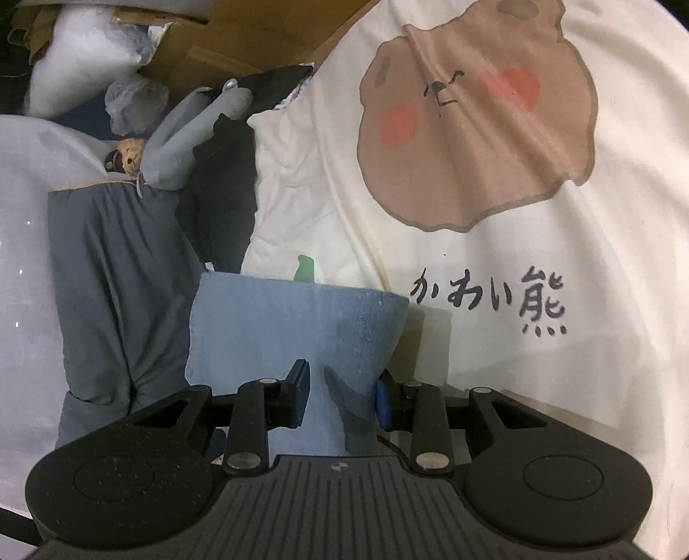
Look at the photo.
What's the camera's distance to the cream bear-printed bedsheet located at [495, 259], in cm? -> 13.1 centimeters.
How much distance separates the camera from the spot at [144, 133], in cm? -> 61.9 centimeters.
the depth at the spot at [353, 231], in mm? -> 235 millimeters.
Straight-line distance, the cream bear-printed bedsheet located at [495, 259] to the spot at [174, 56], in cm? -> 72.4 centimeters.
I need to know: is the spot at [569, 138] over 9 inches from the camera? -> No.
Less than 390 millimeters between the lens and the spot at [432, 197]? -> Yes.
